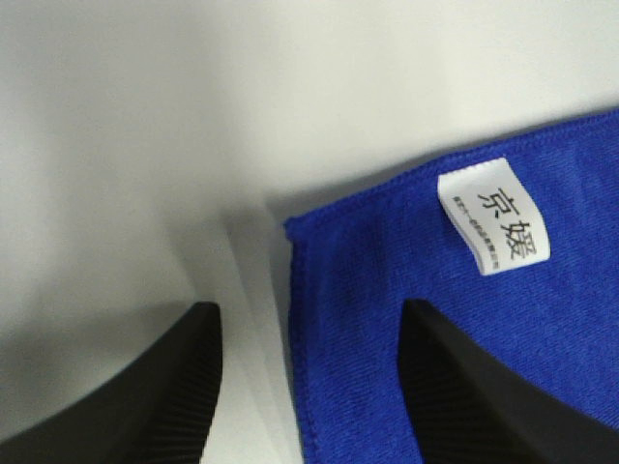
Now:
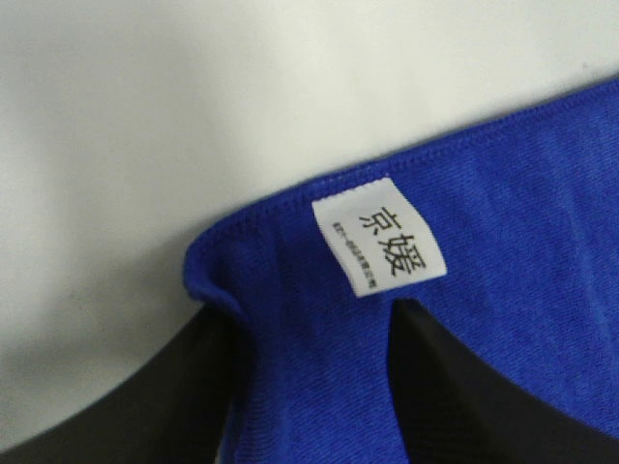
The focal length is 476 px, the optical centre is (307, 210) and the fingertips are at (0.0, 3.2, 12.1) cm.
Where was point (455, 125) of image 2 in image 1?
[561, 115]
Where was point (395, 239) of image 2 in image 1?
[514, 225]
